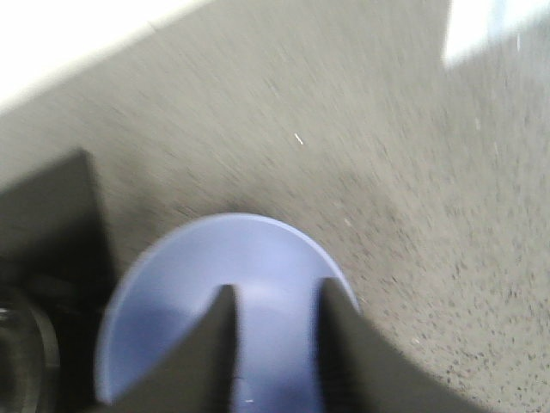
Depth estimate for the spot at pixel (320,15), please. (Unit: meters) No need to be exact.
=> Around 0.40 meters.
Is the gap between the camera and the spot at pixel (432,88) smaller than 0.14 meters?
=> no
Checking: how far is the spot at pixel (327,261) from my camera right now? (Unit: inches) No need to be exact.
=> Looks like 10 inches.
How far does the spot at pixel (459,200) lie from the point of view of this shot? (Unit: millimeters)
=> Roughly 299 millimeters.
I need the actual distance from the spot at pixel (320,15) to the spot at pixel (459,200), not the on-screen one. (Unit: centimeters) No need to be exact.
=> The distance is about 22 centimeters.
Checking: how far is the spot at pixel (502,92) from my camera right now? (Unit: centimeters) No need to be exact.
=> It's roughly 32 centimeters from the lens.
